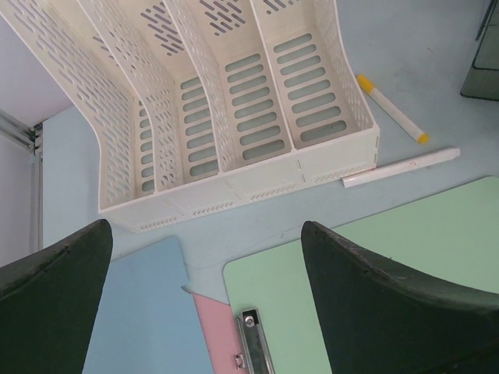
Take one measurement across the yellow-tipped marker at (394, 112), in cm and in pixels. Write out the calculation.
Real size ≈ 12.2 cm
Edge pixels: (357, 77), (426, 142)
Size in pixels = √((426 − 357)² + (142 − 77)²) = 95 px
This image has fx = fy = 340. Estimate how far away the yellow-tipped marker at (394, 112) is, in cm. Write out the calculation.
Distance from the camera = focal length × real size / size in pixels = 340 × 12.2 / 95 = 43.7 cm
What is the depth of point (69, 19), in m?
0.438
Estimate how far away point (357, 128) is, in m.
0.402
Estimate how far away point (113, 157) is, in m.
0.472
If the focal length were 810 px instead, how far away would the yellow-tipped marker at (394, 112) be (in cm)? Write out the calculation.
Distance from the camera = focal length × real size / size in pixels = 810 × 12.2 / 95 = 104.0 cm
